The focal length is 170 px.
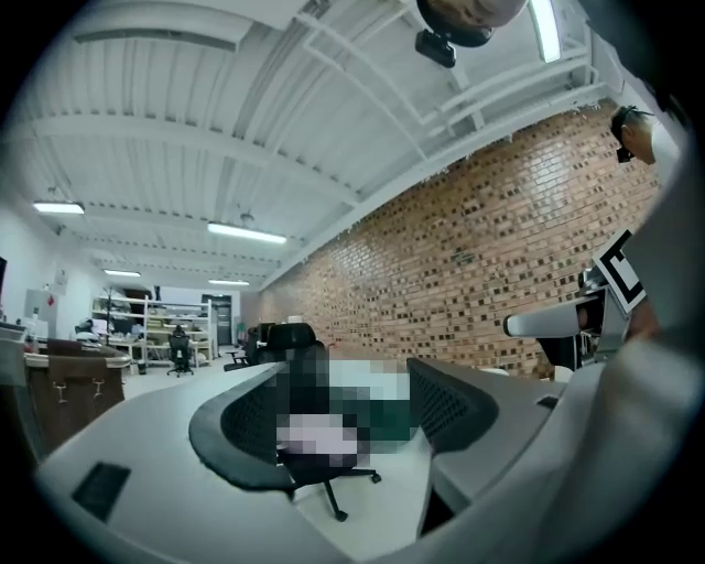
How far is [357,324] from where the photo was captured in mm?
2133

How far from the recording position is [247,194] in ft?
6.600

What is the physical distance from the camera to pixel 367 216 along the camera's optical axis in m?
2.176

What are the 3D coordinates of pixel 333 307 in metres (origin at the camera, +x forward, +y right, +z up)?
(2.527, -0.246, -0.449)

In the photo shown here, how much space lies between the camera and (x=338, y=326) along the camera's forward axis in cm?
240.1

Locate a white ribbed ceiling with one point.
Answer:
[275,120]

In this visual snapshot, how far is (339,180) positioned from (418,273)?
160.2 centimetres

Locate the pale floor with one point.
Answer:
(369, 503)

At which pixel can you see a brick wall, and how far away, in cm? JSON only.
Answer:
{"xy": [473, 255], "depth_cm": 121.9}

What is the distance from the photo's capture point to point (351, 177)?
2.051m

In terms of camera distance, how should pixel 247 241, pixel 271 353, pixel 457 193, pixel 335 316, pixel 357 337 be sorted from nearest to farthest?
pixel 271 353
pixel 457 193
pixel 357 337
pixel 335 316
pixel 247 241

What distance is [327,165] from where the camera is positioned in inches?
71.28

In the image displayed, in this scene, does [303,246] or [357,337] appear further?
[303,246]

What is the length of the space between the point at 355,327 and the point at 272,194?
220.8 centimetres

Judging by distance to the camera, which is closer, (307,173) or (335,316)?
(307,173)

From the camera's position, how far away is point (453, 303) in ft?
4.312

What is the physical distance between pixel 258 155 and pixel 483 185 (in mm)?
2194

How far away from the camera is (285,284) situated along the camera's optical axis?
158.27 inches

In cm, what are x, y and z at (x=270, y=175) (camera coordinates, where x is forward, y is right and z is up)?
(179.3, -99.3, 130.5)

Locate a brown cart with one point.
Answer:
[62, 386]

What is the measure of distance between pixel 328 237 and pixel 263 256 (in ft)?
7.596

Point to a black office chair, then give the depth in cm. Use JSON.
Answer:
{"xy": [292, 337], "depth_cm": 110.2}
